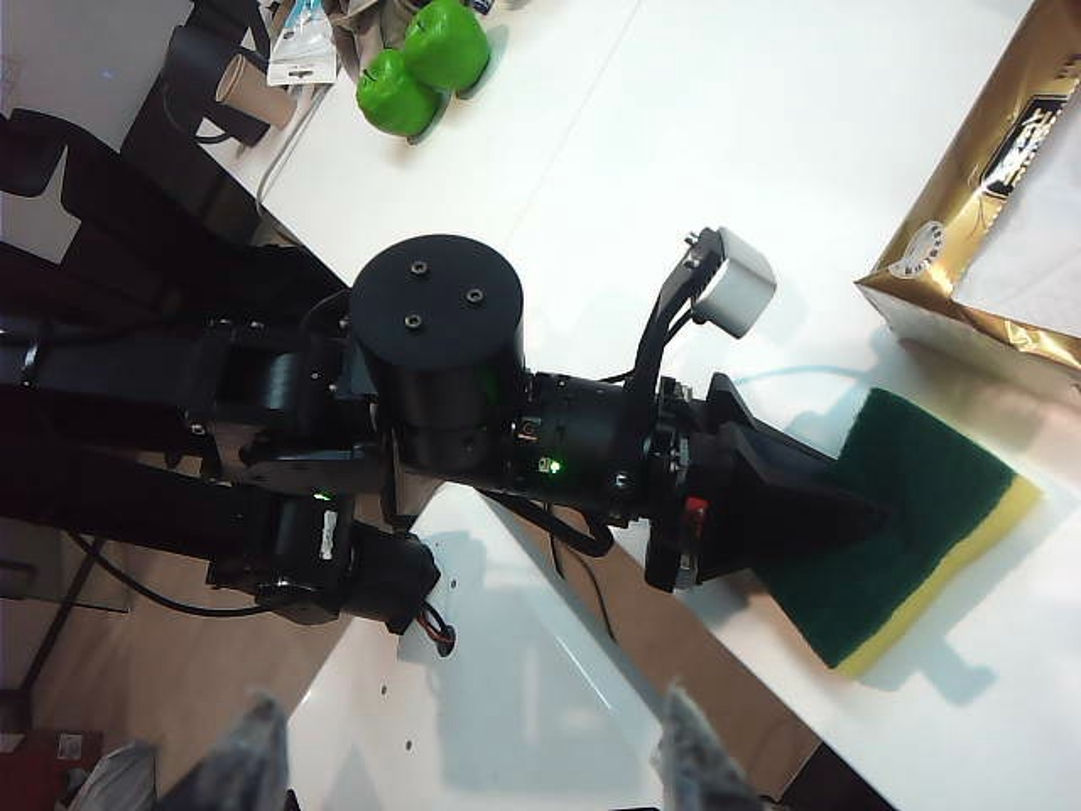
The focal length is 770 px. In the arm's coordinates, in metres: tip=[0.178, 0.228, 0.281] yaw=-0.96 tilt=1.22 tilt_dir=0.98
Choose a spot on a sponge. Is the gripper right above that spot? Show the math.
Sponge: pixel (853, 595)
Where the gripper would land: (1067, 796)
Error right in the picture ≈ -0.049 m
Error up in the picture ≈ 0.072 m
Picture right, in the arm's axes = (cos(yaw), sin(yaw)) = (cos(-0.96), sin(-0.96)) = (0.574, -0.819)
Picture up, in the arm's axes = (-sin(yaw), cos(yaw)) = (0.819, 0.574)
Move = error right * picture right + error up * picture up = -0.049 * (0.574, -0.819) + 0.072 * (0.819, 0.574) = (0.031, 0.081) m
Target = tip + move = (0.178, 0.228) + (0.031, 0.081) = (0.209, 0.309) m
Distance to move = sqrt(0.031^2 + 0.081^2) = 0.087 m
Lined up (within 0.02 m)? 0.087 >= 0.02, so no
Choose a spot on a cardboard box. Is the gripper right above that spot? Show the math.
Cardboard box: pixel (948, 240)
Where the gripper would land: (1067, 796)
Error right in the picture ≈ 0.028 m (measured parallel to the ground, though from here the point appears left of the landing spot)
Error up in the picture ≈ 0.181 m
Picture right, in the arm's axes = (cos(yaw), sin(yaw)) = (cos(-0.96), sin(-0.96)) = (0.574, -0.819)
Picture up, in the arm's axes = (-sin(yaw), cos(yaw)) = (0.819, 0.574)
Move = error right * picture right + error up * picture up = 0.028 * (0.574, -0.819) + 0.181 * (0.819, 0.574) = (0.164, 0.081) m
Target = tip + move = (0.178, 0.228) + (0.164, 0.081) = (0.342, 0.309) m
Distance to move = sqrt(0.164^2 + 0.081^2) = 0.183 m
Lined up (within 0.02 m)? 0.183 >= 0.02, so no
